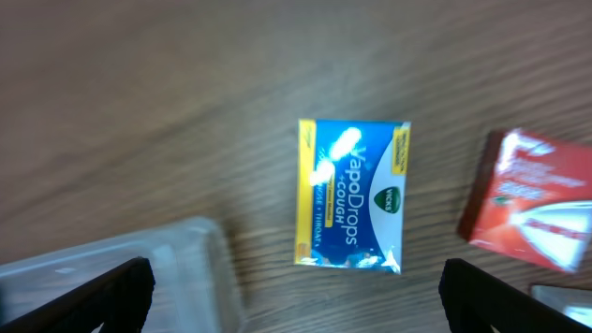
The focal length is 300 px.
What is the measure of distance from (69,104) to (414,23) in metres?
0.322

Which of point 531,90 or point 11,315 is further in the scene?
point 11,315

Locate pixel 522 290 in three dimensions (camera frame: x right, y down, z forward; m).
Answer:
(0.179, 0.098, 0.241)

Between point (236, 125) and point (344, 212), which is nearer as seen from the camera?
point (344, 212)

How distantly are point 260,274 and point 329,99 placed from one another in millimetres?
164

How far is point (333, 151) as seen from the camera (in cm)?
22.6

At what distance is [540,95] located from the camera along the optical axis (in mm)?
230

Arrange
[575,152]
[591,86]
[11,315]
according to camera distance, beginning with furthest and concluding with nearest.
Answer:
[11,315] → [591,86] → [575,152]

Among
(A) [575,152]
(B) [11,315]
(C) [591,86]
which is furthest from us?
(B) [11,315]

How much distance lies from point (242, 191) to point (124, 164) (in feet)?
0.389

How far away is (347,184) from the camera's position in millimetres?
225

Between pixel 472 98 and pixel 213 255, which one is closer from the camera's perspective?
pixel 472 98

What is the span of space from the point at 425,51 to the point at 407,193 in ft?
0.373

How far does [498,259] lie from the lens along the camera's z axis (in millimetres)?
242

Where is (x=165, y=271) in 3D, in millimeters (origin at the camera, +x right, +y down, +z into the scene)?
(-123, 100, 284)

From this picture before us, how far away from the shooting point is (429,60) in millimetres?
240

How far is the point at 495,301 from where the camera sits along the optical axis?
7.0cm

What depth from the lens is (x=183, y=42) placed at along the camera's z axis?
0.269 meters

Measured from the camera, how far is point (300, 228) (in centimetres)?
23.4

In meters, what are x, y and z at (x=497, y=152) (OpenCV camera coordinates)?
(0.143, -0.010, 0.215)

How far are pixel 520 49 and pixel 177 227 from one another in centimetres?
32.0

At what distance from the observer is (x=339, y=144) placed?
225 millimetres

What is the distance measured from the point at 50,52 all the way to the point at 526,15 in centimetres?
41.8
